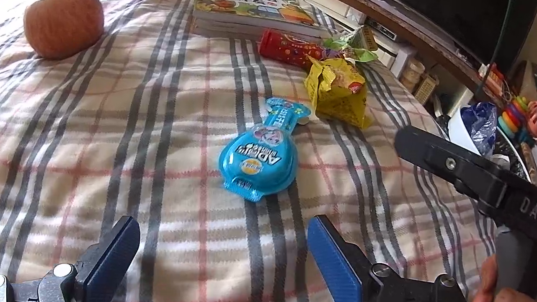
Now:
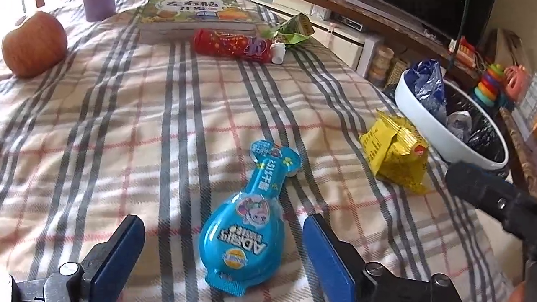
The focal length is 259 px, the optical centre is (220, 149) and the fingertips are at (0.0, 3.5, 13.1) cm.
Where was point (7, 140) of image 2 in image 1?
[28, 147]
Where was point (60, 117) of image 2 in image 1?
[101, 123]
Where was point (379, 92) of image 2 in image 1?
[438, 126]
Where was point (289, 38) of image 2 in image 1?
[359, 54]
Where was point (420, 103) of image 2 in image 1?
[473, 144]
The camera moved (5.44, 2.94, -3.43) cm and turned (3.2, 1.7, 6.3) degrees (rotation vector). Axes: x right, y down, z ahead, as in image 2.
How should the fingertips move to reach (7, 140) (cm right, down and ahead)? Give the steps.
In image 1: (28, 147)
Lens distortion: too large to triangulate
Estimated depth ≈ 17.4 cm
Right of the camera ≈ -19.2 cm
Down from the camera ≈ -0.8 cm
From the fingertips = (right, down, depth) − fingertips = (-19.2, -0.8, 17.4) − (0.0, 3.5, 13.1) = (-19.2, -4.3, 4.3) cm
Between the fingers? no
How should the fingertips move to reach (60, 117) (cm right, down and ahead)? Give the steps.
In image 1: (101, 123)
Lens distortion: too large to triangulate
Estimated depth ≈ 20.0 cm
Right of the camera ≈ -14.4 cm
Down from the camera ≈ -2.9 cm
From the fingertips = (right, down, depth) − fingertips = (-14.4, -2.9, 20.0) − (0.0, 3.5, 13.1) = (-14.4, -6.4, 6.9) cm
Between the fingers? no
